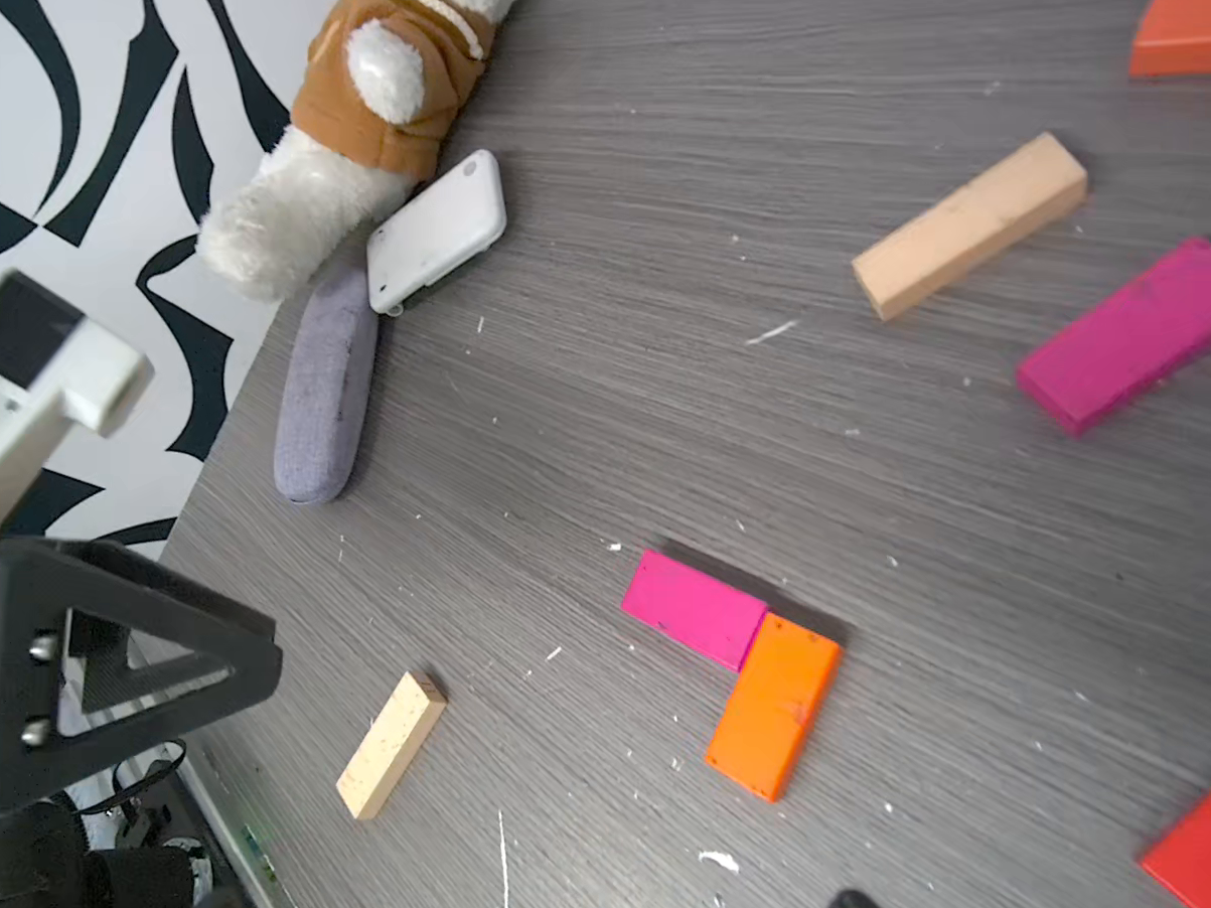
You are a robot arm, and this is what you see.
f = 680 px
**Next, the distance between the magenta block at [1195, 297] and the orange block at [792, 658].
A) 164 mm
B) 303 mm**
A) 164 mm

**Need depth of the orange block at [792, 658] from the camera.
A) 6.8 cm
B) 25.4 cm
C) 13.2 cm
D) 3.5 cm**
B) 25.4 cm

